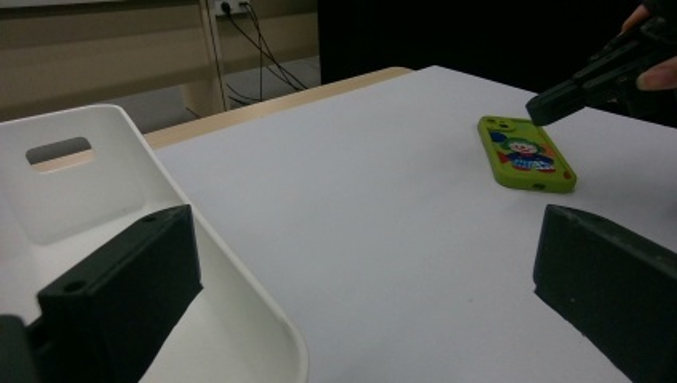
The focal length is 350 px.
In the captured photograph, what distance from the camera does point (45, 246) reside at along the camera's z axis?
0.272m

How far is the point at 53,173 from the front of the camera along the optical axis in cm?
26.5

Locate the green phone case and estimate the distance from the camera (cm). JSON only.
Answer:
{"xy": [527, 152], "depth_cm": 38.4}

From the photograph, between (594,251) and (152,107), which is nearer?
(594,251)

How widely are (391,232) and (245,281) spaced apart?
18.1 cm

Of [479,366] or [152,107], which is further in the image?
[152,107]

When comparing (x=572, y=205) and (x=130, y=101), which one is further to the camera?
(x=130, y=101)

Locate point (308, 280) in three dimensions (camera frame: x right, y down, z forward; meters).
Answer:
(-0.021, 0.064, 0.250)

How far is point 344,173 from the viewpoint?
0.368 m

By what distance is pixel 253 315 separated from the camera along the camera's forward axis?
0.147 metres

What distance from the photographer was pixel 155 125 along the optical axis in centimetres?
200.6

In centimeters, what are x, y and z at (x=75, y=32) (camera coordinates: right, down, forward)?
(-97.1, -59.2, 127.4)

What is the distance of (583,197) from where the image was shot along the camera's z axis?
13.39 inches

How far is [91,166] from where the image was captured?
0.278 m

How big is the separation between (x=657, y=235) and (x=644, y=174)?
11.5cm

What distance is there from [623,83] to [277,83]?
6.953ft

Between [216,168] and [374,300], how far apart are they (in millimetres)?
228

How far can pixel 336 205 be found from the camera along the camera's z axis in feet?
1.062
